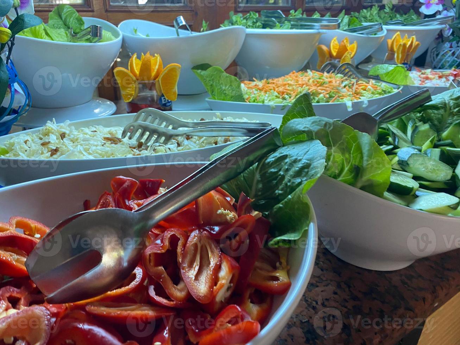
The metal serving tongs at (126, 230) is roughly 4.5 centimeters across.
The true length of the red bell pepper slice at (127, 312), not its pixel size, is 6.9 centimeters.
The span of the large white serving bowl at (317, 107) along its longest direction is 33.5 centimeters.
